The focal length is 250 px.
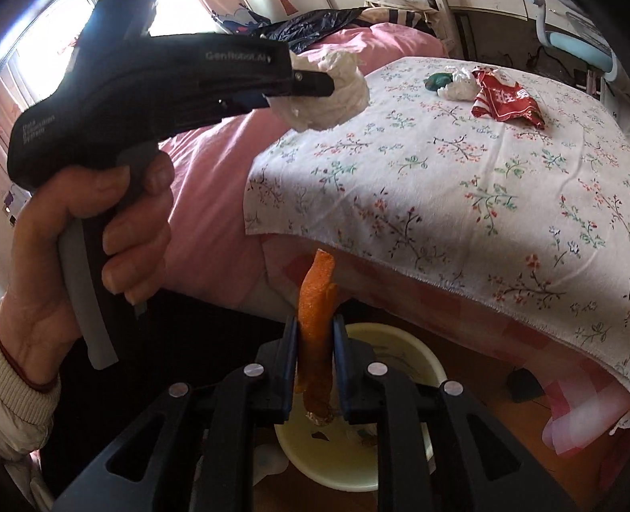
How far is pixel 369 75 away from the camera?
14.37 inches

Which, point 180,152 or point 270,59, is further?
point 180,152

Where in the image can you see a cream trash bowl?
(394, 347)

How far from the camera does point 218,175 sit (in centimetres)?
28.3

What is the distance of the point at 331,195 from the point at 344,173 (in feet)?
0.072

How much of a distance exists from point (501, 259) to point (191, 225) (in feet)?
1.003

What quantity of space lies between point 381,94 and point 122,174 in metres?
0.347

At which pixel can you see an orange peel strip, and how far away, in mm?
(316, 315), 111 mm

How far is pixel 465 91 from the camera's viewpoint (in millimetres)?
215

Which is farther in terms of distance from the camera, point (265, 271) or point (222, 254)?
point (265, 271)

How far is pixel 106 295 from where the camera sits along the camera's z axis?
0.272 feet

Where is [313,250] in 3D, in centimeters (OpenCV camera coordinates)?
(-0.3, -0.9, 35.7)

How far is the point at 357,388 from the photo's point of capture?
0.070 metres

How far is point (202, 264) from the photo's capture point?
0.283 m

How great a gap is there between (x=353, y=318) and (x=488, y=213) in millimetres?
386

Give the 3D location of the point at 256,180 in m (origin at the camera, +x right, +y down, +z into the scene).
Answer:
(-0.068, -0.088, 0.275)

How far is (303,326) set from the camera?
10.9 centimetres

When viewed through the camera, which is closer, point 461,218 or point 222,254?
point 461,218

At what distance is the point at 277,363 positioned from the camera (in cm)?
8.3
